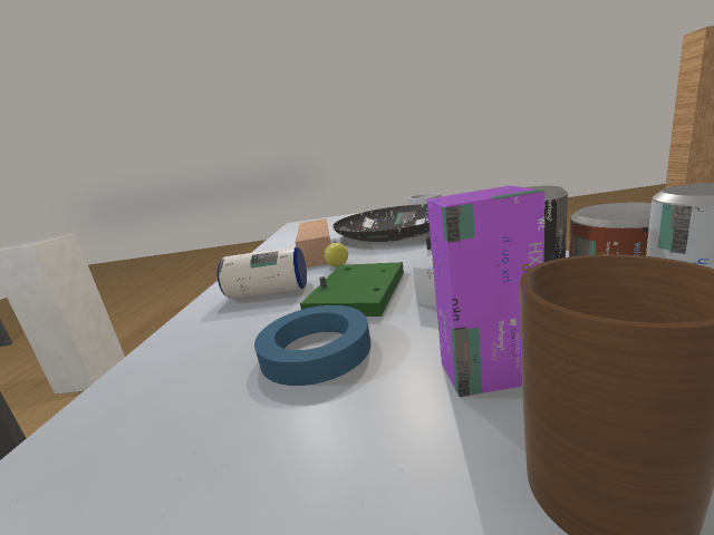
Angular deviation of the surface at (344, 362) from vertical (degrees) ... 0
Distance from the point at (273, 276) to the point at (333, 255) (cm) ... 13
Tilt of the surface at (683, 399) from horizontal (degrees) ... 89
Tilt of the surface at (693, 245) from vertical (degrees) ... 0
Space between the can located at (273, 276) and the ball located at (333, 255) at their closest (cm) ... 5
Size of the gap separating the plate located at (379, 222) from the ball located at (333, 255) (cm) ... 8
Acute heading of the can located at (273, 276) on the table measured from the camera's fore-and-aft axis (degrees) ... 86
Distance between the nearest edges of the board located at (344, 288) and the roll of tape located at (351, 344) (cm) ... 2
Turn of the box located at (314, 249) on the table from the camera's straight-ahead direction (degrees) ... 4
